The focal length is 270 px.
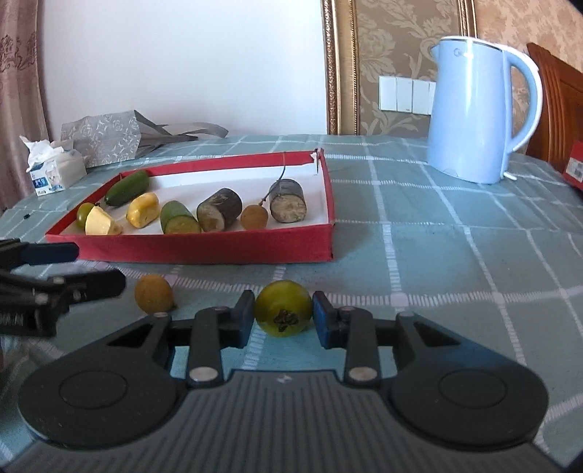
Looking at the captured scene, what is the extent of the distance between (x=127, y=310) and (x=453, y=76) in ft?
1.667

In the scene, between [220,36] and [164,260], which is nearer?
[164,260]

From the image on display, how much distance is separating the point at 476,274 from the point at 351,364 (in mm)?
190

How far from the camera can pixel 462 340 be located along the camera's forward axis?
63 mm

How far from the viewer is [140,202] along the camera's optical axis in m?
0.280

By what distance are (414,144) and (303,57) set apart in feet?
1.307

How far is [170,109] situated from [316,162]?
669mm

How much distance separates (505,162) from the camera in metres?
0.322

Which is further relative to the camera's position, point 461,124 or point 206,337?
point 461,124

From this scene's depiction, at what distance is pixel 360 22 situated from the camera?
49.6 cm

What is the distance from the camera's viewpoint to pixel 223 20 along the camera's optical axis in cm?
60.9

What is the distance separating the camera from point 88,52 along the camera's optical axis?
2.224 ft

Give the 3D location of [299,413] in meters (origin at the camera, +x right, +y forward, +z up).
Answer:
(0.003, 0.044, -0.036)

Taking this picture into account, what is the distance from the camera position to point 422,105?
1.880ft

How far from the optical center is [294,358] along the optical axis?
146 mm

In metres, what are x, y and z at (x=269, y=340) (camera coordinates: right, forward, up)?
(-0.008, 0.159, -0.069)

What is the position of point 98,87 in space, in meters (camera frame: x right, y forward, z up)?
(-0.709, 0.755, 0.550)

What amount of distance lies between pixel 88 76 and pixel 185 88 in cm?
48.6

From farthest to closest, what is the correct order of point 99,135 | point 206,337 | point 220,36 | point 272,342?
point 220,36 > point 99,135 > point 272,342 > point 206,337

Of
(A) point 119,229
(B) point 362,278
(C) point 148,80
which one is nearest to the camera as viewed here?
(B) point 362,278

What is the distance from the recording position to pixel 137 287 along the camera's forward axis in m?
0.171

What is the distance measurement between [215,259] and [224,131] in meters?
0.504

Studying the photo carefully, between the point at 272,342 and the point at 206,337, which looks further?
the point at 272,342
